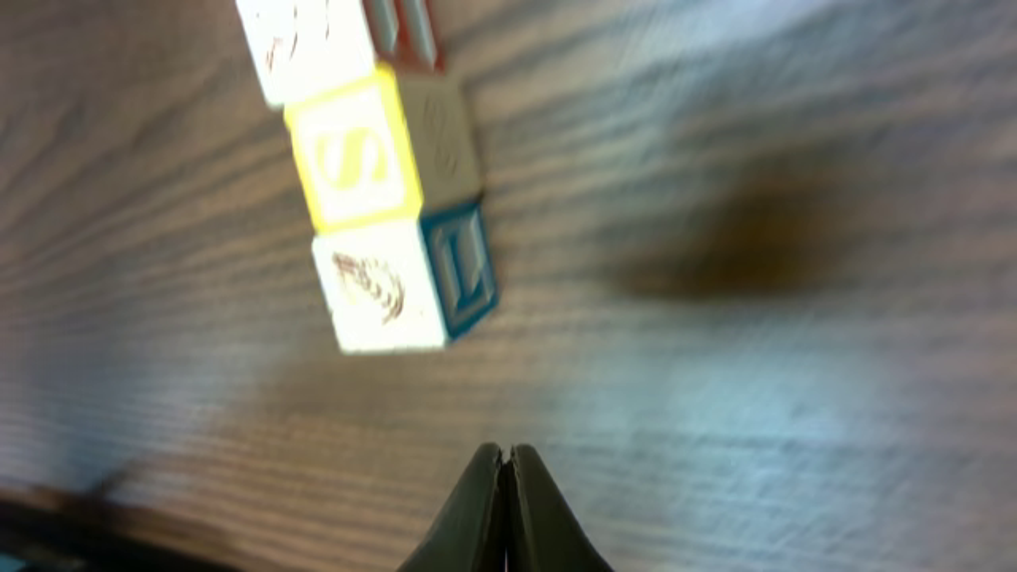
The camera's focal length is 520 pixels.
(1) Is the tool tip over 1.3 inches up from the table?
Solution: yes
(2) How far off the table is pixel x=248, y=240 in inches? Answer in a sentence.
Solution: Its height is 0.0 inches.
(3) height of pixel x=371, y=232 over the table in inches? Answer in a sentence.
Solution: Its height is 1.2 inches.
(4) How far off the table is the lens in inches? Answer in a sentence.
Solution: It's 4.8 inches up.
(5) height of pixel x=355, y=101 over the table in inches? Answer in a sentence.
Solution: It's 1.2 inches up.
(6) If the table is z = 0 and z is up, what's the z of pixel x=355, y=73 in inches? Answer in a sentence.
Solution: It's 1.2 inches up.
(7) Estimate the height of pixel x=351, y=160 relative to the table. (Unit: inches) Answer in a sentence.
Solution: It's 1.2 inches up.
